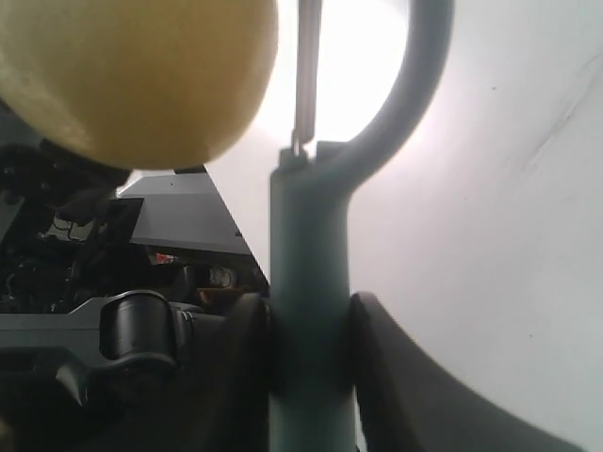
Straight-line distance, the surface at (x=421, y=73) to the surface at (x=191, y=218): 161 cm.
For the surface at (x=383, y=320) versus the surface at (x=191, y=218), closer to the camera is the surface at (x=383, y=320).
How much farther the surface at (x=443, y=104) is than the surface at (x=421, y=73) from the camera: 26 cm.
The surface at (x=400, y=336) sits 9 cm from the camera.
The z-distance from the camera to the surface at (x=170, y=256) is 176 cm.
